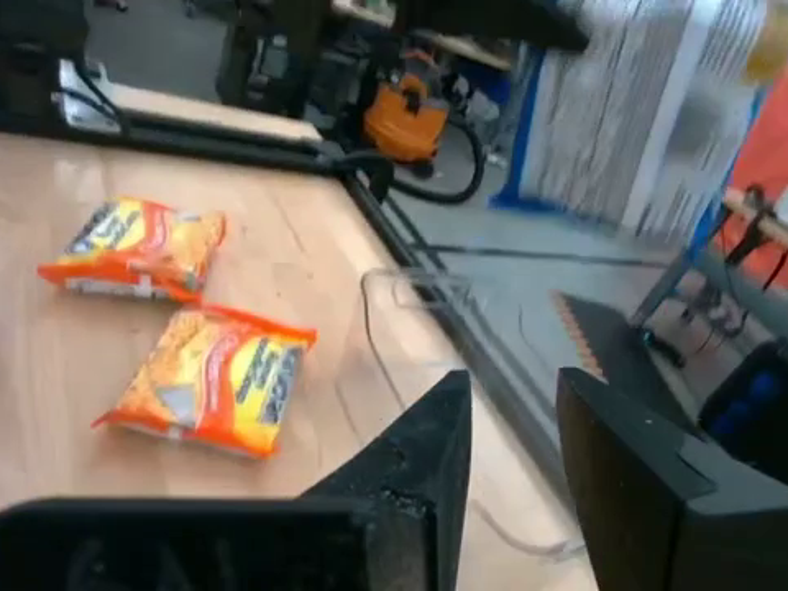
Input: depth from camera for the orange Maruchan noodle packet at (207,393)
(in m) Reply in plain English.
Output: Maybe 0.364 m.
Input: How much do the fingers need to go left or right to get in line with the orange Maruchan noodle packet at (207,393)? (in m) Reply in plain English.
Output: 0.186 m to the left to line up with the orange Maruchan noodle packet at (207,393).
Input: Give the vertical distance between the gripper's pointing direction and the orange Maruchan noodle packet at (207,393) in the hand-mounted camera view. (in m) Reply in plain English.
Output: Roughly 0.134 m down.
